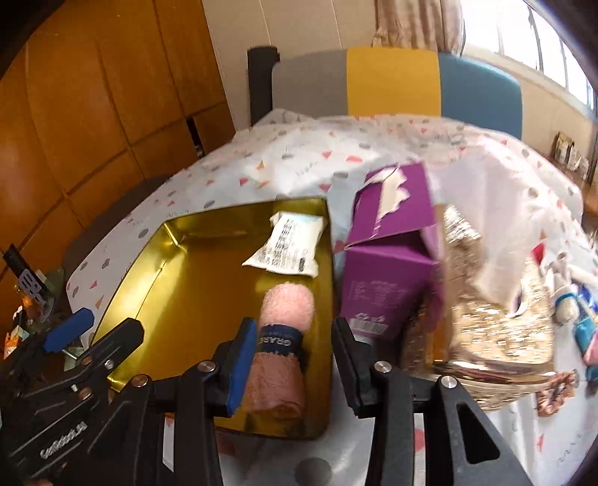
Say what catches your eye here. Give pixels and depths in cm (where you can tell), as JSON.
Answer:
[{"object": "gold tin tray", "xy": [176, 295], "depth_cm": 28.8}, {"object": "white packet", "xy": [290, 245], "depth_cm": 26.4}, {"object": "glittery gold bag", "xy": [497, 329]}, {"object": "rolled pink towel", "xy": [286, 337], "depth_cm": 18.2}, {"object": "purple carton", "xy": [389, 262], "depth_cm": 13.2}]

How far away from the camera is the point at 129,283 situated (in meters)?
0.265

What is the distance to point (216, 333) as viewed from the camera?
0.237 meters

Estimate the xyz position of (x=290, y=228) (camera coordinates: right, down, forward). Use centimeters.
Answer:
(-0.4, -4.1, 27.9)

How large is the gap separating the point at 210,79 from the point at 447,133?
4.448ft

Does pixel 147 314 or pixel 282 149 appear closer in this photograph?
pixel 147 314

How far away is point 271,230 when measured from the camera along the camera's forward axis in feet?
1.112

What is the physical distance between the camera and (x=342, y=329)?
107 mm

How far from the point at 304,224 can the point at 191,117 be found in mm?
1240

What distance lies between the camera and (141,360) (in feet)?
0.727

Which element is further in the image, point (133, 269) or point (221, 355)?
point (133, 269)

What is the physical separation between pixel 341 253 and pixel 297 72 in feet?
3.160

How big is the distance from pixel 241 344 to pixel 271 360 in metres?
0.091

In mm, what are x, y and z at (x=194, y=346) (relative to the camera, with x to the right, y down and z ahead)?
(-111, 95, 228)

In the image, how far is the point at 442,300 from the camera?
0.407ft

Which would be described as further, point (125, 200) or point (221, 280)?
point (125, 200)

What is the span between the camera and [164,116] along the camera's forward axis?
0.883 metres

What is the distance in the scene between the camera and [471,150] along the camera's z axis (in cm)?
41.5
